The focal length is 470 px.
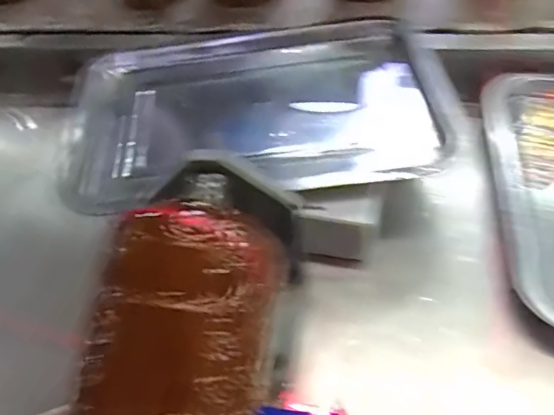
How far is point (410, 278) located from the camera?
34.2 cm

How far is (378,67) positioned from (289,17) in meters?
0.14

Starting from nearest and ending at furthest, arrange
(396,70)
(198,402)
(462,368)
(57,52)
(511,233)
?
(198,402) → (462,368) → (511,233) → (396,70) → (57,52)

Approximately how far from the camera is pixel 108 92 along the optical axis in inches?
16.43

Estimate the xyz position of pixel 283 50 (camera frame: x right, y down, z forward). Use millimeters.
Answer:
(6, -151, 454)

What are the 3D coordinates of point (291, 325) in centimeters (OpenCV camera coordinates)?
(1.0, 7.9, 31.5)

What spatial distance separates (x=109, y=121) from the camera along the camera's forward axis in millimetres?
396

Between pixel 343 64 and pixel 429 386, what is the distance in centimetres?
29.1

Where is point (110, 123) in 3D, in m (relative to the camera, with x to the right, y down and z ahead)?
(-0.139, -0.070, 0.396)

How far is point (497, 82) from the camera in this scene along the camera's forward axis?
43.0 cm

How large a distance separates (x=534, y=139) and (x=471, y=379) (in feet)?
0.73

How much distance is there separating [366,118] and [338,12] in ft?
0.55

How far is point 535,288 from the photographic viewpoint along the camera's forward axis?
1.046 ft

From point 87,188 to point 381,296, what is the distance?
9.15 inches

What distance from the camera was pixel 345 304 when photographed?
0.33 meters

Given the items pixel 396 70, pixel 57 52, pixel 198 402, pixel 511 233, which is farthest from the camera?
pixel 57 52

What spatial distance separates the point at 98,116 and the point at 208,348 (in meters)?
0.27

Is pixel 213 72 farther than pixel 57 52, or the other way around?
pixel 57 52

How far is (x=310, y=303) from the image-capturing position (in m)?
0.33

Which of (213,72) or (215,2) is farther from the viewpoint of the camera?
(215,2)

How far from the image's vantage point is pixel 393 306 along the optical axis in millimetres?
334

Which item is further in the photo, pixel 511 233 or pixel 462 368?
pixel 511 233

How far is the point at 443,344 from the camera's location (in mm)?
315
